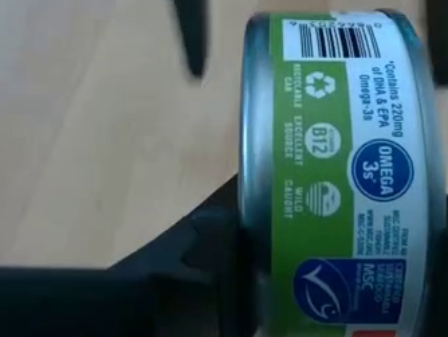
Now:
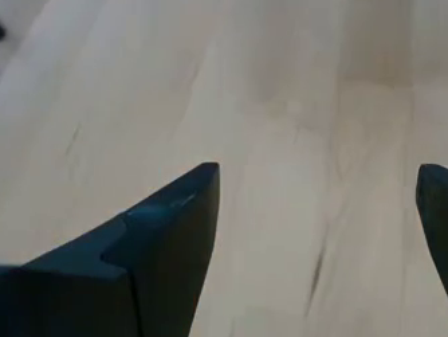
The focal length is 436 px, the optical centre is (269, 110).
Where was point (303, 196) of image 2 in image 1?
hidden
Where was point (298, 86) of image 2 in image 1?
[191, 112]
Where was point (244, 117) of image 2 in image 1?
[126, 148]
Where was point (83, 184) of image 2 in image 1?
out of view
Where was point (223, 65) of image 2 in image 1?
[107, 84]
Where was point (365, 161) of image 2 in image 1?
hidden
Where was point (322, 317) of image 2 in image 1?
out of view
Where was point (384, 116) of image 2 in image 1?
hidden
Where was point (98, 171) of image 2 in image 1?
out of view
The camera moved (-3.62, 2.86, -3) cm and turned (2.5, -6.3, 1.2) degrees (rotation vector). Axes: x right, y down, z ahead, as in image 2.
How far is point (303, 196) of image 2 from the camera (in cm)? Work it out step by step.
Same point in image 1: hidden, so can't triangulate
Depth ~ 24.6 cm
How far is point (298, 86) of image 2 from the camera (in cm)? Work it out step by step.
Same point in image 1: (191, 112)
Lens distortion: small
Without the rotation = (191, 112) rotated by (-2.5, 6.3, -1.2) degrees = (240, 132)
Disparity in x = 240 - 298 = -58 px
Pixels from centre = 240 - 269 = -29 px
Depth = (focal length * move right - pixels from centre * move ahead) / disparity = (436 * (-3.62) - (-29) * (-3)) / (-58) = (-1578.32 - 87) / (-58) = -1665.32 / (-58) = 28.7 cm
